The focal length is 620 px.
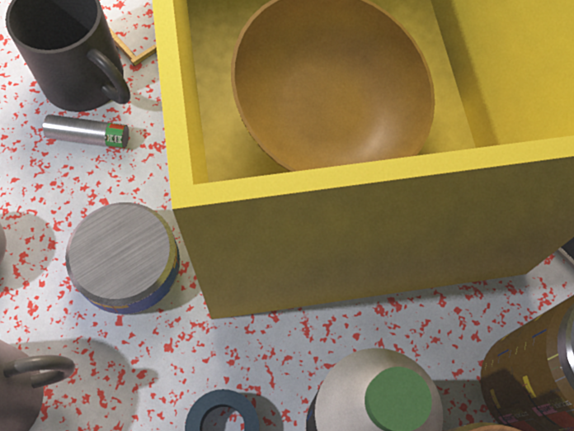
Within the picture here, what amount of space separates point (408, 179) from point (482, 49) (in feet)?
0.872

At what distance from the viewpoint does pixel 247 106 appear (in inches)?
19.83

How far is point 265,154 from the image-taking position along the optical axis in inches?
21.63

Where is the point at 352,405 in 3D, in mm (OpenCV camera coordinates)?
(34, 98, 320)

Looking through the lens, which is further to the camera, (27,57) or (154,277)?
(27,57)

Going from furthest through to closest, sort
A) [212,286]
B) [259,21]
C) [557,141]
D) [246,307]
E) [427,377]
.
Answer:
[259,21]
[246,307]
[212,286]
[427,377]
[557,141]

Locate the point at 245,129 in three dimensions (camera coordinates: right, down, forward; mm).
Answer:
(-37, -77, 559)

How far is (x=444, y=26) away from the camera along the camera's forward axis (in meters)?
0.593

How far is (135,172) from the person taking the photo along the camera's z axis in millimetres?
543

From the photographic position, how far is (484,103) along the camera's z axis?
0.528 m

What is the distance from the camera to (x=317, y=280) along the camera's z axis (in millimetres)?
438

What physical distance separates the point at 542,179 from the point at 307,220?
0.410ft

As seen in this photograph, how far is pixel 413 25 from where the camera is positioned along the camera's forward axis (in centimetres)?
60.9

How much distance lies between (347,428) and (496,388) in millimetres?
168

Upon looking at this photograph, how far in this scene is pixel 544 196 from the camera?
353 mm

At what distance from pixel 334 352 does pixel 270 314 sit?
58mm

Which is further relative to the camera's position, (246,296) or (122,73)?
(122,73)
